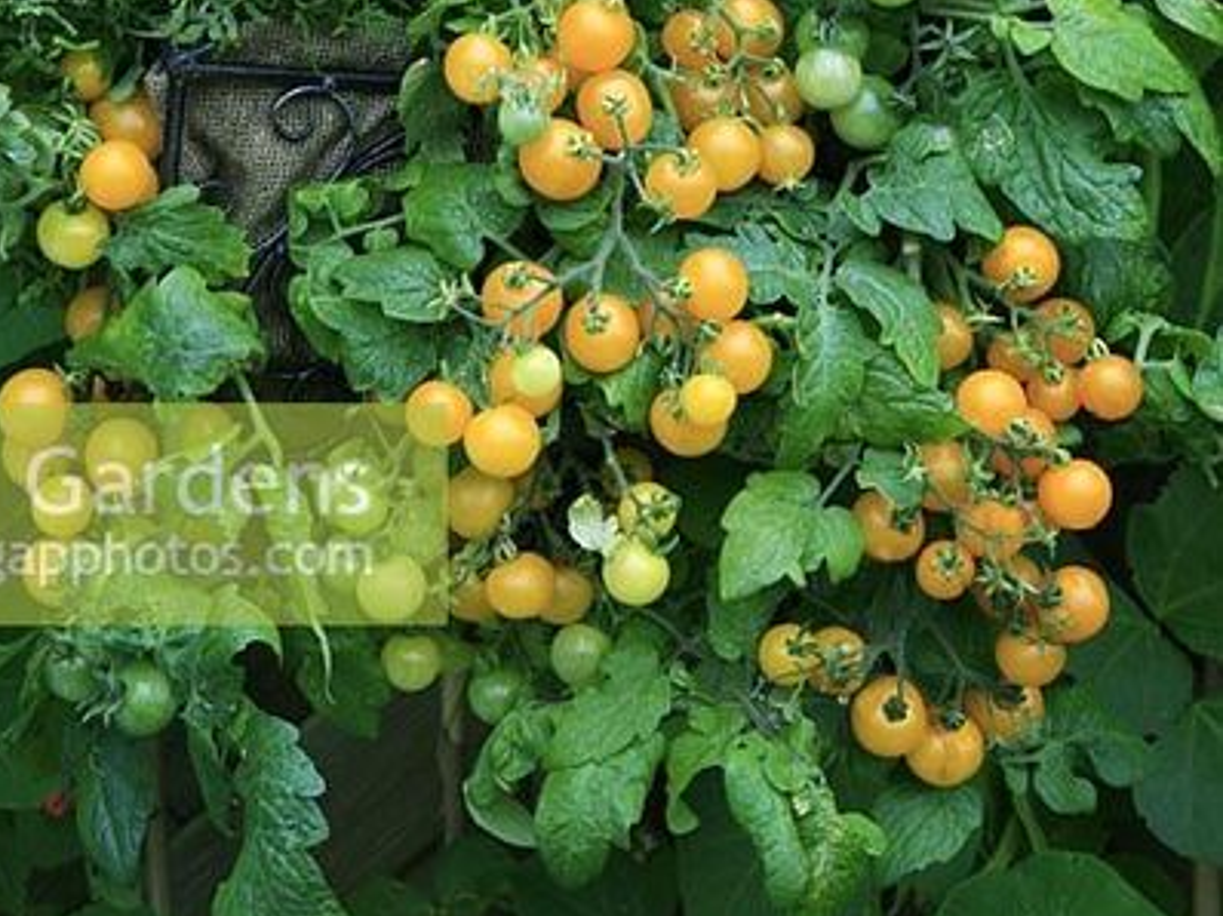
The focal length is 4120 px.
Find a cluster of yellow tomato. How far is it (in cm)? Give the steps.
Pixel: (987, 521)
Edge pixels: (914, 773), (1049, 238)
Span in the image = sqrt((1049 - 914)^2 + (773 - 238)^2) = 552 px
Real span: about 19.8 cm
Distance from the camera = focal length * real span / span in the image = 4120 * 19.8 / 552 = 147.8 cm
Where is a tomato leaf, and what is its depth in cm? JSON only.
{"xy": [281, 856], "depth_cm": 143.0}
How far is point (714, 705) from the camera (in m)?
1.46
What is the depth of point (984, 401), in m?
1.46
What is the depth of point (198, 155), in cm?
147.2
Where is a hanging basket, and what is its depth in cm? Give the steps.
Pixel: (281, 146)
Edge pixels: (268, 385), (290, 26)
Span in the image = sqrt((290 - 268)^2 + (385 - 26)^2) = 360 px
Real span: about 12.9 cm
Distance from the camera = focal length * real span / span in the image = 4120 * 12.9 / 360 = 147.6 cm
